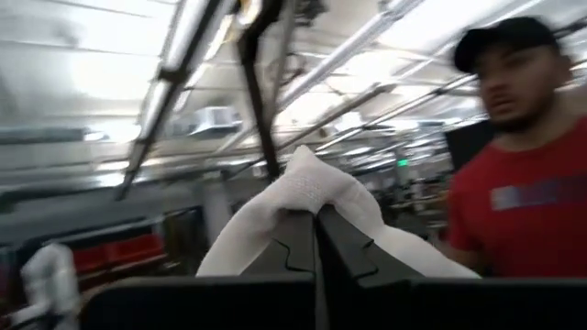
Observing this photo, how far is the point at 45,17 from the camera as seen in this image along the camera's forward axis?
85.39 inches

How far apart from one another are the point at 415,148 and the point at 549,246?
414.6cm

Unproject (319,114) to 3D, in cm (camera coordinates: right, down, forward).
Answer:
(32.4, -73.3, 405.9)

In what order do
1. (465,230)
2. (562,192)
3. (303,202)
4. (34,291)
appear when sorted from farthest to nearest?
(34,291), (465,230), (562,192), (303,202)

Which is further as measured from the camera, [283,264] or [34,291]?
[34,291]

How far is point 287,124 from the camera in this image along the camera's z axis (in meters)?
4.05

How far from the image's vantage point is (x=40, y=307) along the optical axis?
212.2 centimetres

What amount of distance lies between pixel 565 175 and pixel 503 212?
0.382ft

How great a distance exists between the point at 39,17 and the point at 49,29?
0.369ft

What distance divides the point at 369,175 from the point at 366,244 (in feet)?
14.64

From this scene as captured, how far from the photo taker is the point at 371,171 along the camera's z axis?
4406mm

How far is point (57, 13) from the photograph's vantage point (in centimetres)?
216.8

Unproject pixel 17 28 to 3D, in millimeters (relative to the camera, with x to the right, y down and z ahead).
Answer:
(-2059, -1029, 2183)

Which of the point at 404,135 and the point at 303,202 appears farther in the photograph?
the point at 404,135

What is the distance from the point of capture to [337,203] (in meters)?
0.11

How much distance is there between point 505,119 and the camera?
0.55 meters

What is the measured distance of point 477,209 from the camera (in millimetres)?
618
